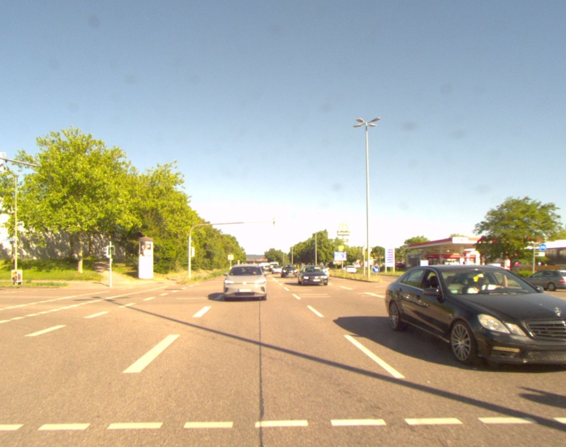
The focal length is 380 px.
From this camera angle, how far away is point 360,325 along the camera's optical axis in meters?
10.1

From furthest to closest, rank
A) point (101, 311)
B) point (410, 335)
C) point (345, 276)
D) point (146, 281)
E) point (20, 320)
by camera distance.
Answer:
1. point (345, 276)
2. point (146, 281)
3. point (101, 311)
4. point (20, 320)
5. point (410, 335)

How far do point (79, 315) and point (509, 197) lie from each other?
41.4 m

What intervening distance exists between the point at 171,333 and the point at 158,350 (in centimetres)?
188

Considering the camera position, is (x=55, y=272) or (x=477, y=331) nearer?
(x=477, y=331)

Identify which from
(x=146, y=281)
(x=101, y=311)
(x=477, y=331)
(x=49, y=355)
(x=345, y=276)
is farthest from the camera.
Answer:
(x=345, y=276)

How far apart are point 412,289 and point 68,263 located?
44666 mm

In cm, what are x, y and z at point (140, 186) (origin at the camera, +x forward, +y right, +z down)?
(4527, -1727, -431)

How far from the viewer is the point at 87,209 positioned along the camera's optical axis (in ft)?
110

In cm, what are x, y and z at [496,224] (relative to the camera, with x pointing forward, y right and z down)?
(4270, 2277, 34)

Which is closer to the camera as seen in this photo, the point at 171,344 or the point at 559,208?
the point at 171,344

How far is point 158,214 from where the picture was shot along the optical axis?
150ft

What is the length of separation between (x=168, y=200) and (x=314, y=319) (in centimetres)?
3655

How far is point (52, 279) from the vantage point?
32817mm

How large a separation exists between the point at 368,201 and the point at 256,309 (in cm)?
2327

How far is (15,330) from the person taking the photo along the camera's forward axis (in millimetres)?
9465

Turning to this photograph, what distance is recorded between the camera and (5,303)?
1555cm

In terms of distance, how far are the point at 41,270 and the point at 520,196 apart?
4901cm

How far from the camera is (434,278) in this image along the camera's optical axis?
810cm

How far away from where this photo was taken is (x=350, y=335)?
8666 millimetres

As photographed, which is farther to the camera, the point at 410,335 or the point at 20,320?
the point at 20,320

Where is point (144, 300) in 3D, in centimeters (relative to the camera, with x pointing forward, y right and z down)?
(1775, -677, 374)

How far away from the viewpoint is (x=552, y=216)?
42.2 m
